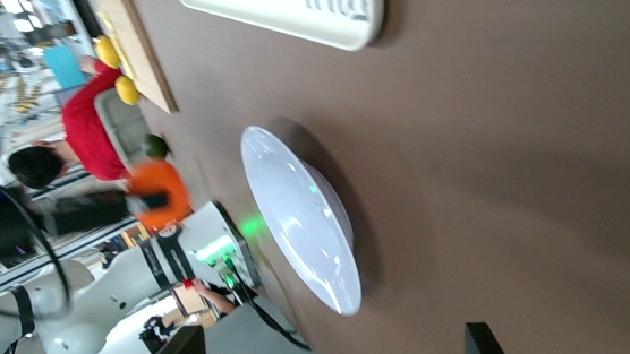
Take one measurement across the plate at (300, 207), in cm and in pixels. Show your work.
Physical size ≈ 20.4 cm
Opposite edges: (254, 127), (358, 309)
Size in pixels = √((358 − 254)² + (309 − 127)²) = 210 px
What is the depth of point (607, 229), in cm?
19.7
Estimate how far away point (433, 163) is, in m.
0.281
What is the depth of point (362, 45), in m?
0.268
